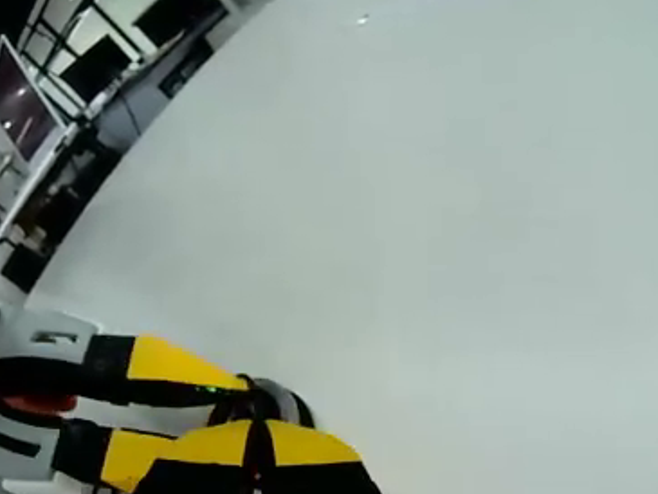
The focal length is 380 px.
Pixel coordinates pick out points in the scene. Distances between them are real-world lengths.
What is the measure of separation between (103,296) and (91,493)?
19.2 cm

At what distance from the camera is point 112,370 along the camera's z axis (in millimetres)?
124

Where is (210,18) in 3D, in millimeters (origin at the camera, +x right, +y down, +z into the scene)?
(-661, -1379, 1914)

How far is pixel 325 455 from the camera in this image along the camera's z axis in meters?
0.084

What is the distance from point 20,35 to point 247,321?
5.018 m

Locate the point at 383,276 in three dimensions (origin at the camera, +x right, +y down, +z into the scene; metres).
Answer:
(0.024, 0.013, 0.170)

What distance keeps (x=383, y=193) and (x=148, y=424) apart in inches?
7.14

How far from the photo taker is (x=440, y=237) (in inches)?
6.57

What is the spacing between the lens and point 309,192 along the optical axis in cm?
23.9

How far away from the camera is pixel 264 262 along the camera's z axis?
0.218m

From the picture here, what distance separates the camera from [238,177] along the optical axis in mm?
303

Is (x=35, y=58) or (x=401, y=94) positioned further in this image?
(x=35, y=58)

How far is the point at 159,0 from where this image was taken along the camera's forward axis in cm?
252.8

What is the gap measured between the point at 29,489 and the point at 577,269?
0.221 m

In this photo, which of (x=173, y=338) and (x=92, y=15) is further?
(x=92, y=15)

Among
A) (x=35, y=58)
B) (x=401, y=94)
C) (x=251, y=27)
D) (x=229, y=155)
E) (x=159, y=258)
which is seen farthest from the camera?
(x=35, y=58)

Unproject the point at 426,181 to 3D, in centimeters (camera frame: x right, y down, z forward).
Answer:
(5.1, -3.3, 19.2)

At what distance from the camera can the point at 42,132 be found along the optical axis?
56.6 centimetres

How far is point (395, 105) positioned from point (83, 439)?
10.24 inches

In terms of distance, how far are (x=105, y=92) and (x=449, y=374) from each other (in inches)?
111.87

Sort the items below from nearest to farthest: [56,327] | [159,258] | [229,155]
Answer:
[56,327] < [159,258] < [229,155]

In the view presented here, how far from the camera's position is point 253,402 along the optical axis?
0.435ft

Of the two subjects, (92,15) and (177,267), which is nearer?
(177,267)
